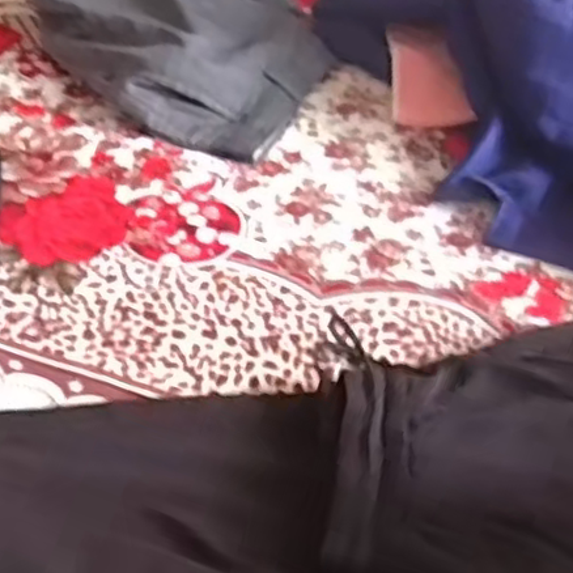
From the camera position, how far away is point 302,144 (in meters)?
0.786

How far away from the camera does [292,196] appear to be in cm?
73.3

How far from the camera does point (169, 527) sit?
1.462 feet

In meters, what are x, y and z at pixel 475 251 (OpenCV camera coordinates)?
(0.158, -0.028, 0.688)

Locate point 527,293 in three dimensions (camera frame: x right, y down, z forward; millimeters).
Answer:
(189, 7, 647)

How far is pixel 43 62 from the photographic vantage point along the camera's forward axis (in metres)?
0.855

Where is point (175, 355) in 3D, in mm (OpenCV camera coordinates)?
(-84, 52, 585)

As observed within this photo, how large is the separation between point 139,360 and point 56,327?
7.3 centimetres

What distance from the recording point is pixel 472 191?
2.370 ft

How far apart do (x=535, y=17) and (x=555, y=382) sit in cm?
33.6

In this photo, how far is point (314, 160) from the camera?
0.769 metres

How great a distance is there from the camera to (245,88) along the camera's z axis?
79.9 centimetres

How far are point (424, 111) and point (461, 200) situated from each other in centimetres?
13.1

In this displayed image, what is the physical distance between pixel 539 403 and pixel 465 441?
6.9cm

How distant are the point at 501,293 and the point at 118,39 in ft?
1.491

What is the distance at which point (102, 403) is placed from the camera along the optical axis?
533 millimetres

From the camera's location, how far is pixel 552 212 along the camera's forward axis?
0.708 m
